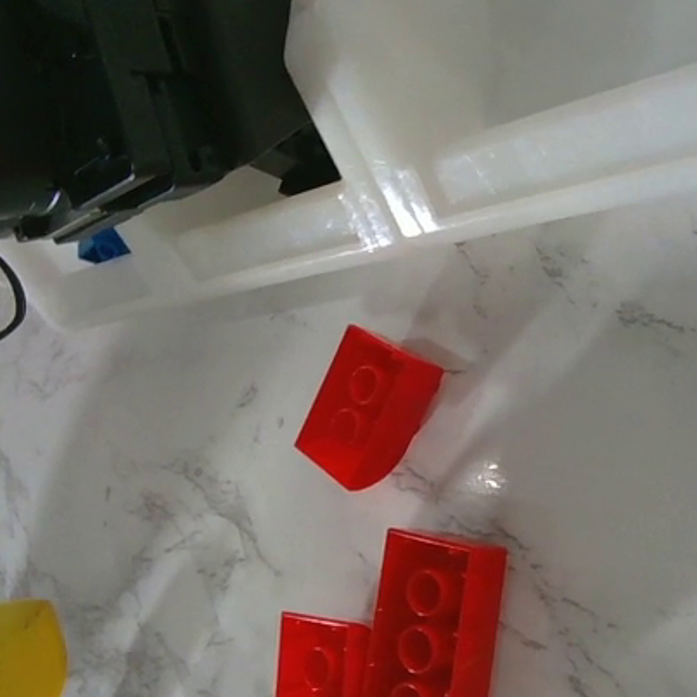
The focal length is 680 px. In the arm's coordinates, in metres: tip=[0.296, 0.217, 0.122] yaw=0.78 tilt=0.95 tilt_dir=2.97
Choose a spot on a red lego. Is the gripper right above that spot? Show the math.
Red lego: pixel (372, 402)
Where the gripper would land: (666, 616)
Offset right in the picture ≈ -0.080 m
Offset up in the picture ≈ 0.065 m
Picture right, in the arm's axes = (cos(yaw), sin(yaw)) = (cos(0.78), sin(0.78)) = (0.711, 0.703)
Picture up, in the arm's axes = (-sin(yaw), cos(yaw)) = (-0.703, 0.711)
Move = offset right * picture right + offset up * picture up = -0.080 * (0.711, 0.703) + 0.065 * (-0.703, 0.711) = (-0.103, -0.010) m
Goal = tip + move = (0.296, 0.217) + (-0.103, -0.010) = (0.193, 0.207) m
Distance to move = sqrt((-0.103)^2 + (-0.010)^2) = 0.103 m
Lined up (within 0.02 m)? 0.103 >= 0.02, so no
